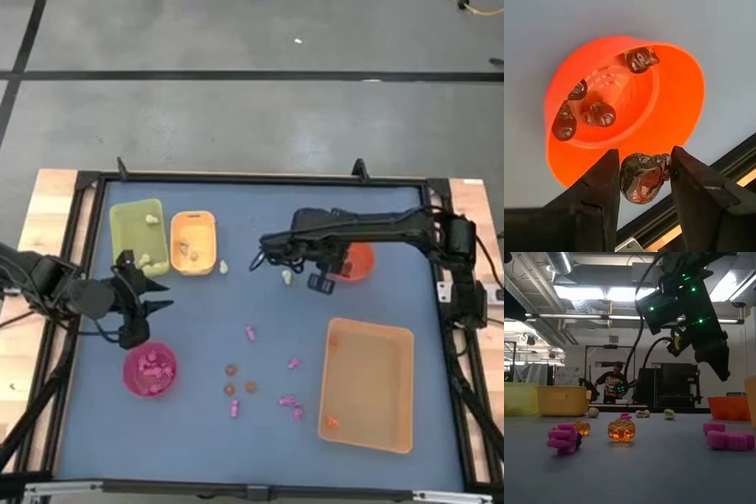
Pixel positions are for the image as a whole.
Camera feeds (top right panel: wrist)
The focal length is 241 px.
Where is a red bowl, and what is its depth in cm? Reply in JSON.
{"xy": [622, 102], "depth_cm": 19.6}
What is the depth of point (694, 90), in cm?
17.6
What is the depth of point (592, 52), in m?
0.141
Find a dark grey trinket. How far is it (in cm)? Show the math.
Pixel: (642, 179)
Endpoints: (644, 204), (645, 154)
Apparent size = √((645 - 644)² + (204 - 154)²) = 50 px
True size ≈ 2.2 cm
Distance from the camera = focal length × true size / apparent size = 241 × 2.2 / 50 = 10.6 cm
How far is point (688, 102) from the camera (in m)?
0.185
